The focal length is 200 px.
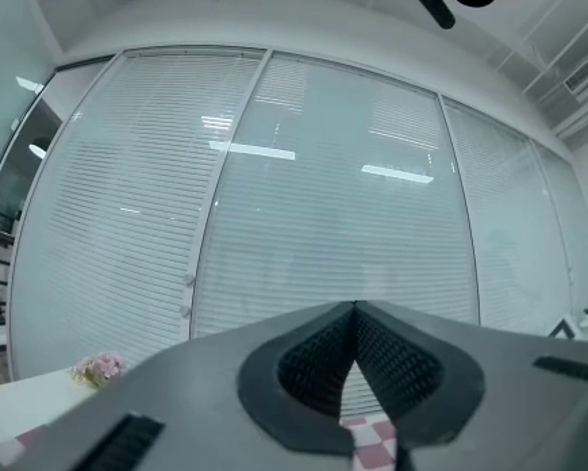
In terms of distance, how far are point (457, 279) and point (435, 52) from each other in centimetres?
180.0

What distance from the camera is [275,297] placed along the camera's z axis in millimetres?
657

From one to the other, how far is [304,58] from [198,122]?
683 millimetres

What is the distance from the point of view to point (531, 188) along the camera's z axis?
752mm

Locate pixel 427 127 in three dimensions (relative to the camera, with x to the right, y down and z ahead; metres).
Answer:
(0.686, -0.558, 0.814)

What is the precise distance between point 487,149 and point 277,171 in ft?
4.080

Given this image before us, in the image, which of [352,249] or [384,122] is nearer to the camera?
[352,249]

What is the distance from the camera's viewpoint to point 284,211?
0.715 metres

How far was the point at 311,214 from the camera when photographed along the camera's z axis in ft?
2.340

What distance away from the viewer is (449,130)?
79.9 centimetres

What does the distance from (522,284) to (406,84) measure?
132.7 centimetres

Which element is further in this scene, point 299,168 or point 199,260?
point 299,168

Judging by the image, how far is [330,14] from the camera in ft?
3.360

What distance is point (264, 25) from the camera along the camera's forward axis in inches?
37.73

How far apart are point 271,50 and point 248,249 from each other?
1075 millimetres

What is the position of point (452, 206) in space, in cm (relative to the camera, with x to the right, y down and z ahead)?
(69.4, -10.9, 72.2)

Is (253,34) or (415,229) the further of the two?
(253,34)

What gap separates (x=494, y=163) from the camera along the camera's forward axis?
0.783 m

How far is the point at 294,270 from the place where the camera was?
675mm

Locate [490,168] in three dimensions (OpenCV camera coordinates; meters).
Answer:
(1.099, -0.348, 0.771)

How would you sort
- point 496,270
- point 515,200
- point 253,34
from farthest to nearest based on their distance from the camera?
point 253,34
point 515,200
point 496,270

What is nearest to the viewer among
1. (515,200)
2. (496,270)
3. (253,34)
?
(496,270)

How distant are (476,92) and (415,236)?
1.403 metres
